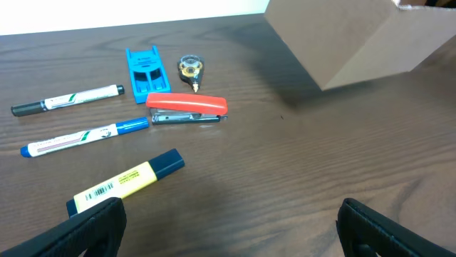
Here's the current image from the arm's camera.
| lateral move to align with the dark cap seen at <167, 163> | 2.7 in to the left |
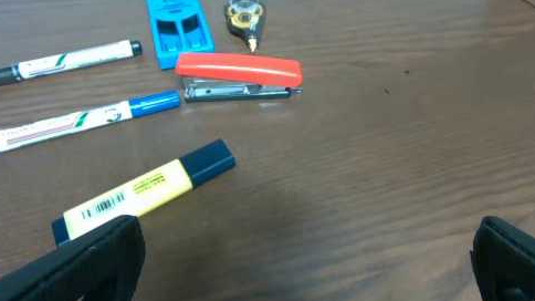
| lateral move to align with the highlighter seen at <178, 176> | 3.4 in to the left |
